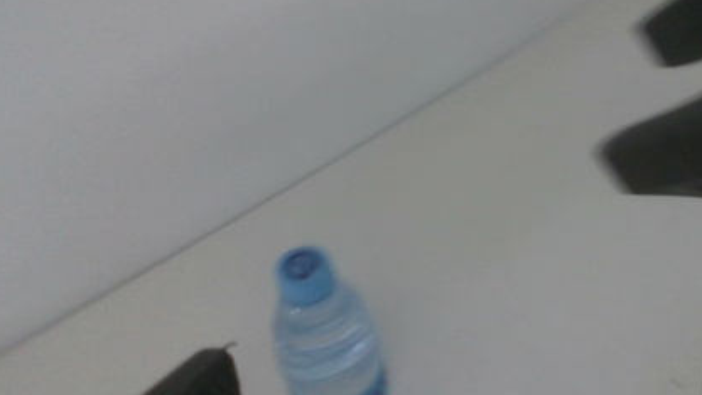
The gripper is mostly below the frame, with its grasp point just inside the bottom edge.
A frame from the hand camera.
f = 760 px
Query: Compute the lateral displacement of the bottle near <326, 350> from the center of the fingertips. Report lengths in centimetres. No need to be exact.
Result: It's 7 centimetres to the left.
Query: How deep is the bottle near <326, 350> relative to the fingertips, in the gripper's pointing direction, in centimetres? No need to be exact.
Result: 27 centimetres or so.
